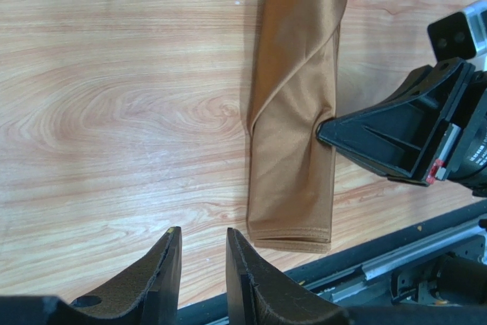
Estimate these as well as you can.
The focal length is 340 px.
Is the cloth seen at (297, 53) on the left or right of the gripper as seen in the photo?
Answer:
Right.
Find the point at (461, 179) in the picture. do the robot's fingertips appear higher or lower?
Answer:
Lower.
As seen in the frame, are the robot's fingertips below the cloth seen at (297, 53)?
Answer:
Yes.
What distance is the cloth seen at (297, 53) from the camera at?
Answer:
10.8 inches.
